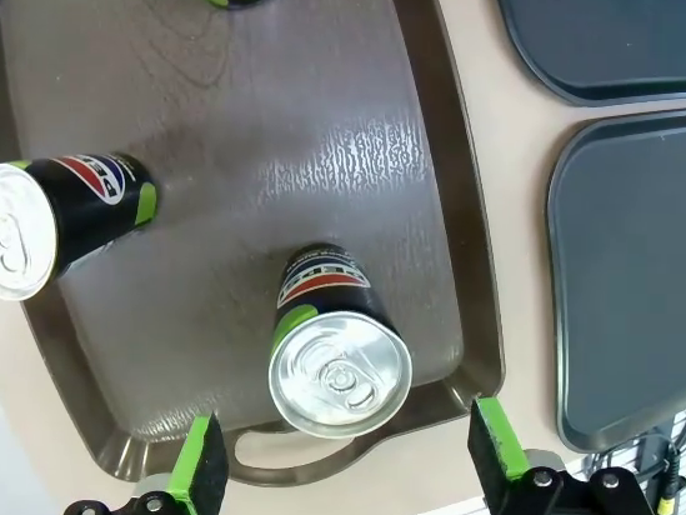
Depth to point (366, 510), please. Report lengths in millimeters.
Approximately 318 mm.
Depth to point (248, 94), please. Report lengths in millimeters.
Approximately 243 mm.
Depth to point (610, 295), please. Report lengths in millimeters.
Approximately 295 mm.
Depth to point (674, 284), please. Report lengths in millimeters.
Approximately 299 mm.
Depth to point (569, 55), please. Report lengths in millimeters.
Approximately 252 mm.
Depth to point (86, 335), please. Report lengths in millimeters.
Approximately 267 mm.
